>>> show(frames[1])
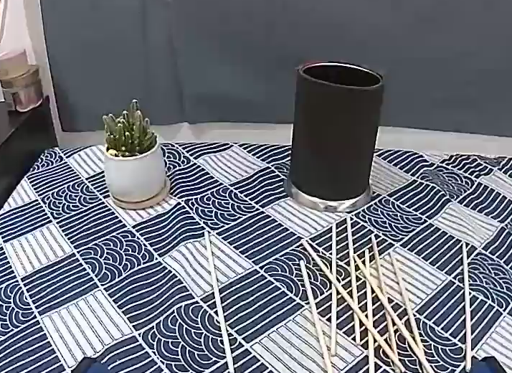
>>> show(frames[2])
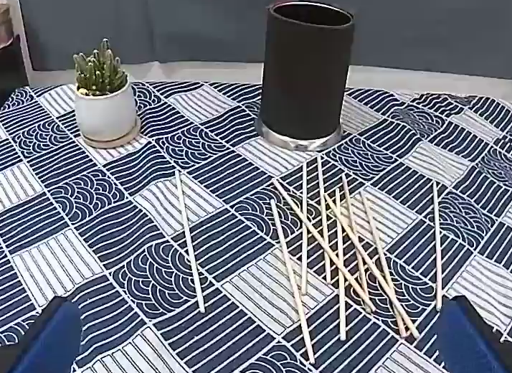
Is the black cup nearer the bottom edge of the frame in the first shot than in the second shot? yes
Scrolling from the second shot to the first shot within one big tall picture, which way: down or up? up
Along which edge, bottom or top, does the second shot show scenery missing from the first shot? bottom
